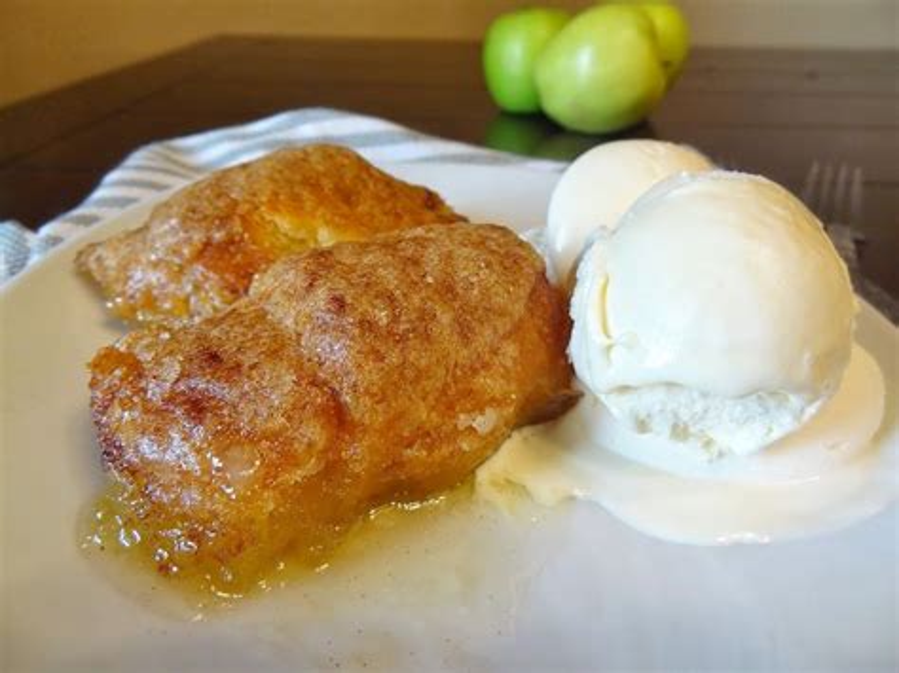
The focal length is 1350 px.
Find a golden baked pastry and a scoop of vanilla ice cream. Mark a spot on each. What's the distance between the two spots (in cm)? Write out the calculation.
Golden baked pastry: pixel (329, 395), depth ≈ 26.0 cm
Scoop of vanilla ice cream: pixel (714, 315), depth ≈ 25.9 cm
Gap in the image plane ≈ 7.5 cm
Depth gap = 26.0 - 25.9 = 0.1 cm
Distance = √(gap in the image plane² + depth gap²) = √(7.5² + 0.1²) = 7.5 cm
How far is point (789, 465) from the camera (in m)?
0.27
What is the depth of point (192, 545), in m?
0.25
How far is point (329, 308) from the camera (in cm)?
26.8
